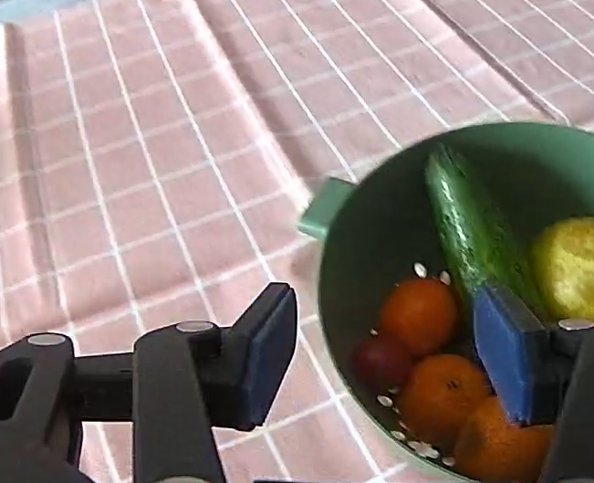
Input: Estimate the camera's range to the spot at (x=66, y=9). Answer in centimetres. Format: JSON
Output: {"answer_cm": 57.3}
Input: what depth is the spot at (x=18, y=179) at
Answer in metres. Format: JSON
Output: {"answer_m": 0.443}
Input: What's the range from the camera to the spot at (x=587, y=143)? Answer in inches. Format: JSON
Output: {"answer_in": 12.7}
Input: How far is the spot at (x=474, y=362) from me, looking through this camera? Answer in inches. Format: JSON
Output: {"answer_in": 12.4}
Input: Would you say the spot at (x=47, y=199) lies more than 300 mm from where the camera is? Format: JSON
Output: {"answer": true}
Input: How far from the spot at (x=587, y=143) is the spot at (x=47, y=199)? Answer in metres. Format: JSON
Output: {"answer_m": 0.331}
